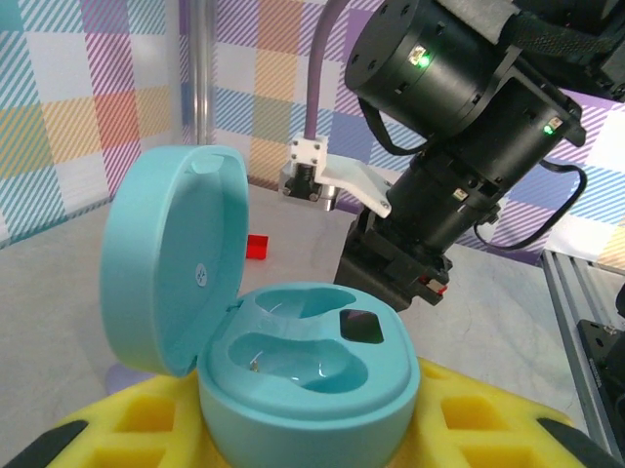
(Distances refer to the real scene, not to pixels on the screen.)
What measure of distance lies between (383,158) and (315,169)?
0.537 metres

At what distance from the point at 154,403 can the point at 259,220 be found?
0.596 metres

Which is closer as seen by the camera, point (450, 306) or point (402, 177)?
point (402, 177)

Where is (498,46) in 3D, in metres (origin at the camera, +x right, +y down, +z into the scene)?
(0.093, -0.092, 0.184)

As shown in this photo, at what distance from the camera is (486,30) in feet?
0.589

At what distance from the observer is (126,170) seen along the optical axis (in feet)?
2.298

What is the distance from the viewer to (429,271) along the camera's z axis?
0.230m

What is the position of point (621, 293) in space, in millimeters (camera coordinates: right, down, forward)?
(331, 62, 399)

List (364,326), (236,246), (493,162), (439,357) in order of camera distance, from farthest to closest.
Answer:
1. (439,357)
2. (493,162)
3. (236,246)
4. (364,326)

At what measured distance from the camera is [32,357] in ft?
1.186

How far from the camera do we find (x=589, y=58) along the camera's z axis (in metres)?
0.176

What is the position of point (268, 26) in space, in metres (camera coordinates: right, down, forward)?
(-0.074, -0.396, 0.723)

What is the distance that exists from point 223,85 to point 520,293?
68.1 cm

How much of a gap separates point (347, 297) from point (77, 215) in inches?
25.90

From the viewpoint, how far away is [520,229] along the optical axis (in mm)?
704

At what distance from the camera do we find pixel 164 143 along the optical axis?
0.779 m

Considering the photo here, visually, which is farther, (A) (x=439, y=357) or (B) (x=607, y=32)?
(A) (x=439, y=357)

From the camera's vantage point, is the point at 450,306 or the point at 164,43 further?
the point at 164,43

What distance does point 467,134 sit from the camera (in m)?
0.215

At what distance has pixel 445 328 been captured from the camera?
1.555 feet

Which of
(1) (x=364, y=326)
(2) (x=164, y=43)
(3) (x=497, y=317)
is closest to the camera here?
(1) (x=364, y=326)

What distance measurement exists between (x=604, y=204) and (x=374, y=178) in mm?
584

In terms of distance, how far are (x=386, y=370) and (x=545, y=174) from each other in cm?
72.0
